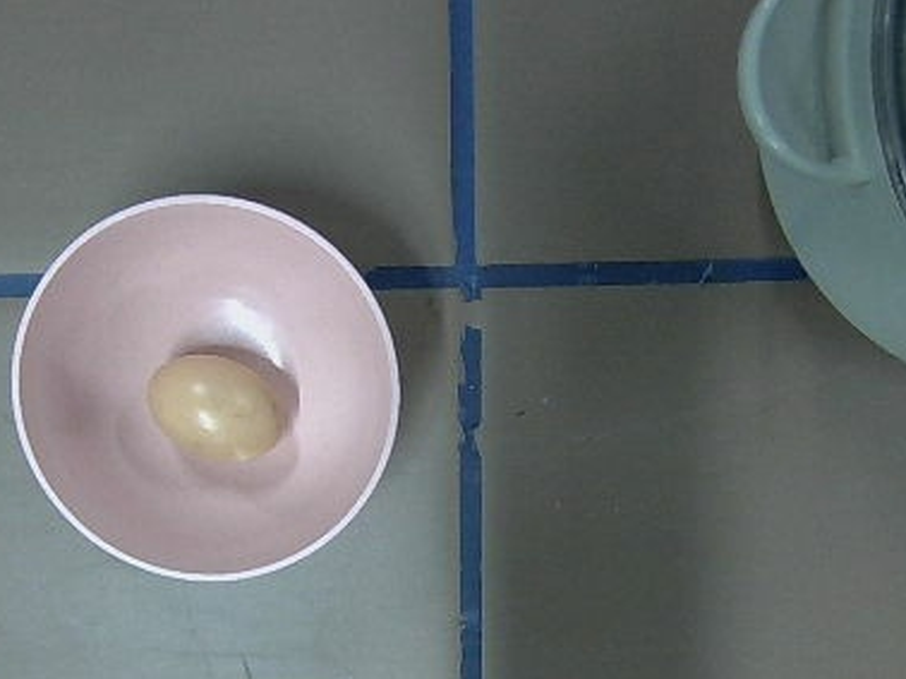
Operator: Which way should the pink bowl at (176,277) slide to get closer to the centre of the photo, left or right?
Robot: right
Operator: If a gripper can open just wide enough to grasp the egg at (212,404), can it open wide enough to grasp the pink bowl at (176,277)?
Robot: no
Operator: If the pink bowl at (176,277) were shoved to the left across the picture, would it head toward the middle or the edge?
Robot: the edge
